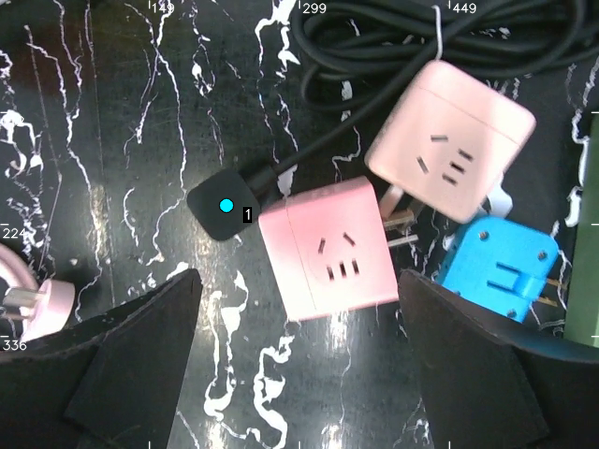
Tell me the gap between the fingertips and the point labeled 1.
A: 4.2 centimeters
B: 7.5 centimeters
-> B
